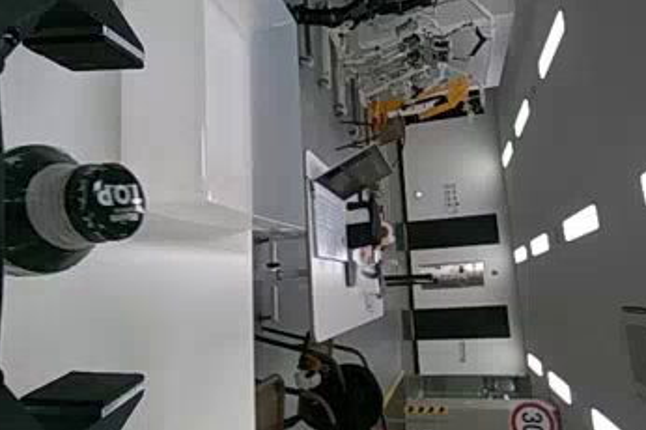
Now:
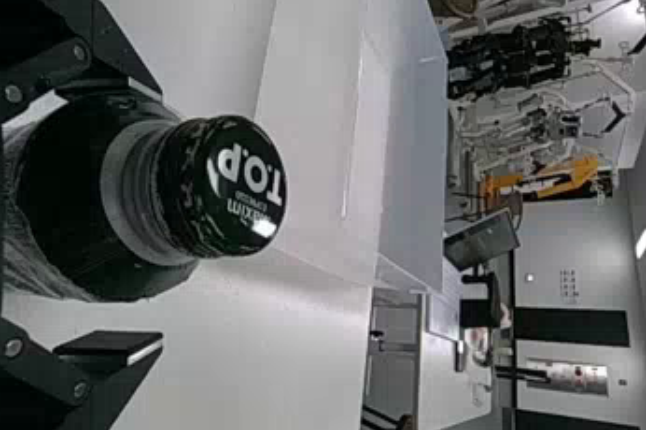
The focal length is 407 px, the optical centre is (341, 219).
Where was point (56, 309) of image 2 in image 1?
out of view
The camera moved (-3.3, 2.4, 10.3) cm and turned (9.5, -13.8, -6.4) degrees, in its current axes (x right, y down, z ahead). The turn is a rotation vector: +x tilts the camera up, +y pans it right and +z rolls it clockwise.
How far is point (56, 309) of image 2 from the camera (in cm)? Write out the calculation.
In image 1: out of view, so can't triangulate
Depth ≈ 18.7 cm
